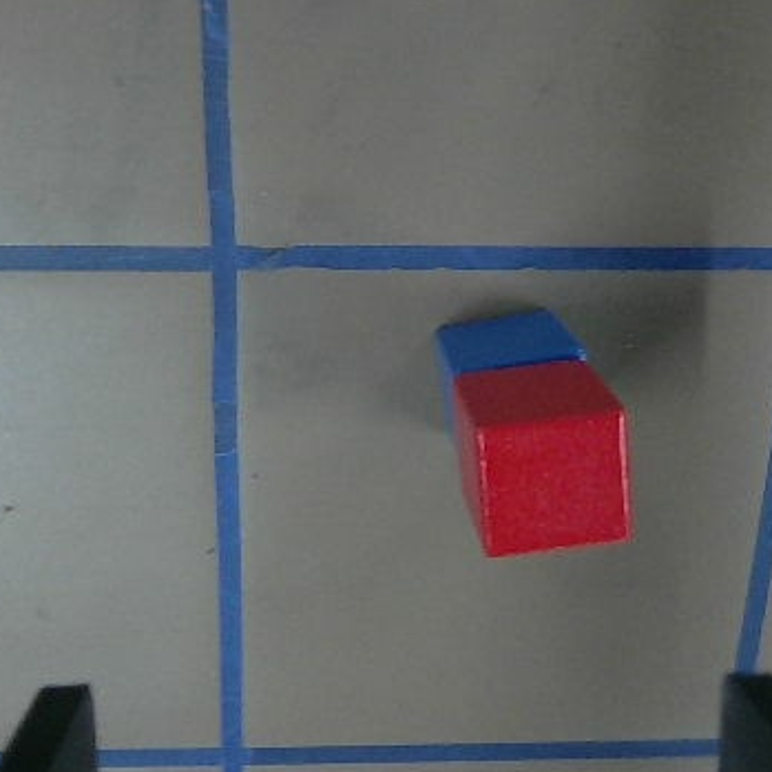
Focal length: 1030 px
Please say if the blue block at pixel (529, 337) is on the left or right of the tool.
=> right
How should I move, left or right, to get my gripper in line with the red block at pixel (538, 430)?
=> right
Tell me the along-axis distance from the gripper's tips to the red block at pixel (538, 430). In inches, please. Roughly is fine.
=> 7 in
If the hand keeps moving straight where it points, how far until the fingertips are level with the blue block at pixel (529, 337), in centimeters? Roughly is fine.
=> 23 cm
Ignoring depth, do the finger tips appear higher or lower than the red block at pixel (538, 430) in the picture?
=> lower
